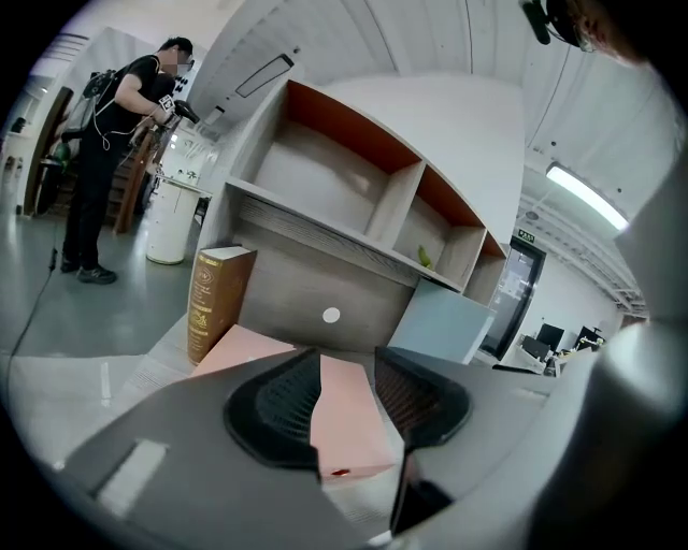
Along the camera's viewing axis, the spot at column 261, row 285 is 0.37 meters out.
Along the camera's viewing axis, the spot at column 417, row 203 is 0.45 meters out.
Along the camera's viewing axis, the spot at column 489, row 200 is 0.52 meters out.
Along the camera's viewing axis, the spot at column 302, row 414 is 0.07 meters out.
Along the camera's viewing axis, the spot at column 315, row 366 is 0.09 meters out.
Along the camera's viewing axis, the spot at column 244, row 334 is 0.29 meters out.
